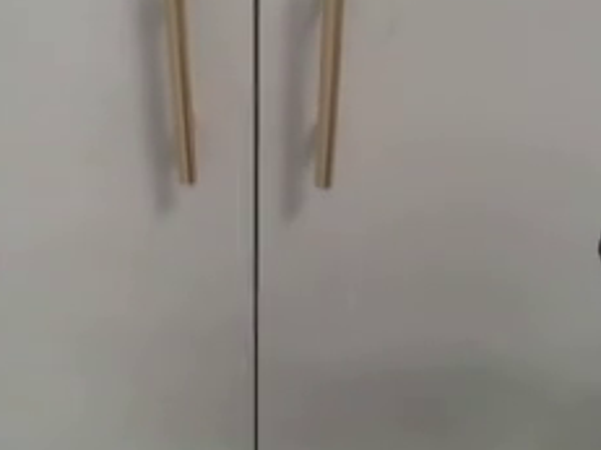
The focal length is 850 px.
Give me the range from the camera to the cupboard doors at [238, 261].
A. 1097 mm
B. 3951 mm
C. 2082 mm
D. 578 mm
D
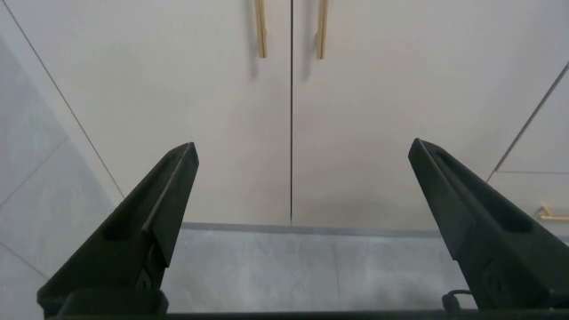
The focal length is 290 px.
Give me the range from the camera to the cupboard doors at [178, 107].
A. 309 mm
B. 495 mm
B
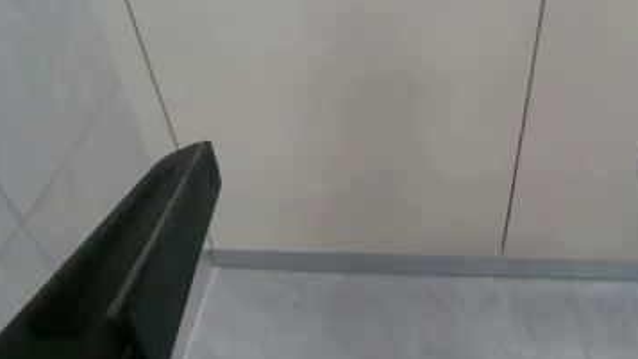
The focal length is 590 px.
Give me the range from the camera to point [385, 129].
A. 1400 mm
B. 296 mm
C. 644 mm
C
